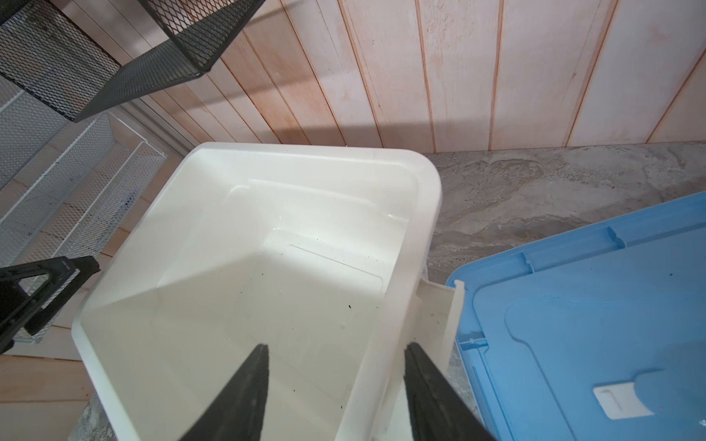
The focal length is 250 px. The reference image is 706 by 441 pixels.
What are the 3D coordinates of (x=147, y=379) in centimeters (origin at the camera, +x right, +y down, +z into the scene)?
(-16.3, 13.3, 21.4)

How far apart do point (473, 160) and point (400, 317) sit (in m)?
0.293

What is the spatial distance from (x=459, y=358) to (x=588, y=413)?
9.0 cm

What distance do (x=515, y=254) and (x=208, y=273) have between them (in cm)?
38.3

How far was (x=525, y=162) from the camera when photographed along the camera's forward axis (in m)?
0.305

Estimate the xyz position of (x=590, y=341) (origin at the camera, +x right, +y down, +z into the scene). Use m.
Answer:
(0.214, 0.098, 0.206)

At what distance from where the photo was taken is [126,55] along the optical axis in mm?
423

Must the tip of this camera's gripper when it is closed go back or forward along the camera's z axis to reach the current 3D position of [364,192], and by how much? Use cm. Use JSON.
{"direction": "forward", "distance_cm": 12.4}

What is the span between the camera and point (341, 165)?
203 mm

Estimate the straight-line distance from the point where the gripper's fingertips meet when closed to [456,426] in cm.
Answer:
4.7

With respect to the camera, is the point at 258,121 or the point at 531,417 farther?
the point at 258,121

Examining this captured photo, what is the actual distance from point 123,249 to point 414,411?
1.095ft

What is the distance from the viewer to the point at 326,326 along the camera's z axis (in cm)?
31.1

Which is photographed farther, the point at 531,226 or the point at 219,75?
the point at 219,75

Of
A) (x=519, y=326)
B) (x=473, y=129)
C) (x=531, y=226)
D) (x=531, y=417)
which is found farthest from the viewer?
(x=473, y=129)

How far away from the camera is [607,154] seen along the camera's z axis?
0.888 feet

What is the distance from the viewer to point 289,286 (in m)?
0.363

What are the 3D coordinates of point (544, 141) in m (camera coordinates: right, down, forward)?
(0.254, -0.085, 0.299)

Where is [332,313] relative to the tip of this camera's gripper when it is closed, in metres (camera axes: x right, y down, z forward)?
(-0.004, 0.067, 0.222)

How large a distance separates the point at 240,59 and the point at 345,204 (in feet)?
0.886

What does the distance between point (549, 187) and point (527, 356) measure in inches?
6.93

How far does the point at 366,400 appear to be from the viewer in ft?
0.364

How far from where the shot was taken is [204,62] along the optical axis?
0.177 metres

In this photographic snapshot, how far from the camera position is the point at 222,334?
1.180 ft

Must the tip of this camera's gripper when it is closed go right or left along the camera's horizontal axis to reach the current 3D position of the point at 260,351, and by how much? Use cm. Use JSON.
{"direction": "left", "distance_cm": 2.3}

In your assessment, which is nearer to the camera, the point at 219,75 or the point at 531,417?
the point at 531,417

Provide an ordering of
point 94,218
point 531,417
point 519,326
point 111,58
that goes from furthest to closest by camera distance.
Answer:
point 94,218, point 111,58, point 519,326, point 531,417
